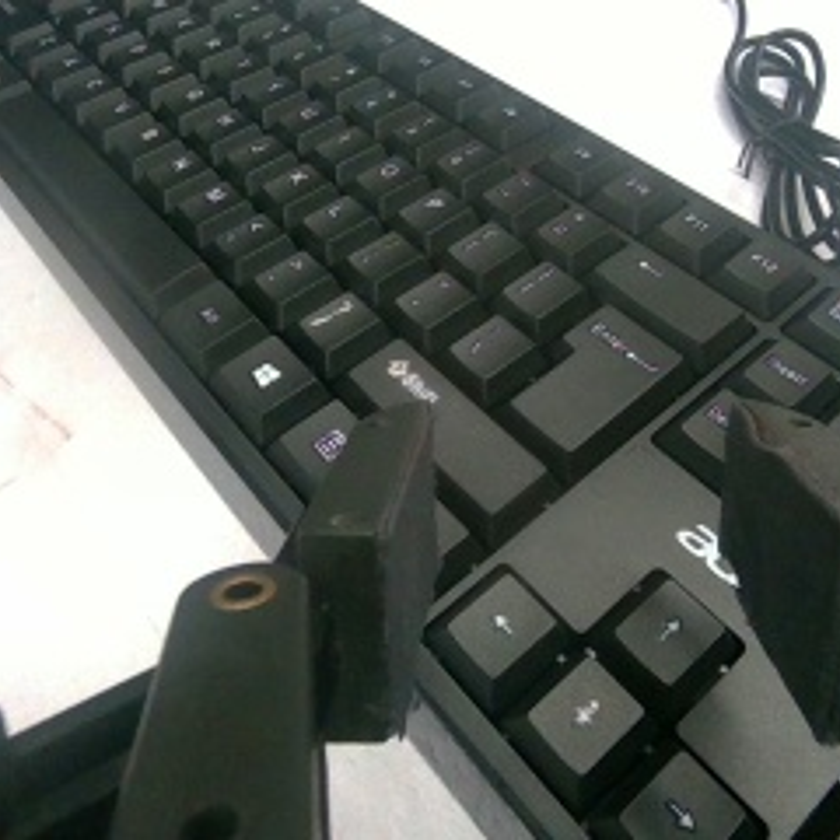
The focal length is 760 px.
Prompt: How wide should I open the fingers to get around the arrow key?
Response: 0.018 m.

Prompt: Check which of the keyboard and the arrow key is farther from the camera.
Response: The keyboard.

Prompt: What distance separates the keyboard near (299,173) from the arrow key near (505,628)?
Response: 0.132 m.

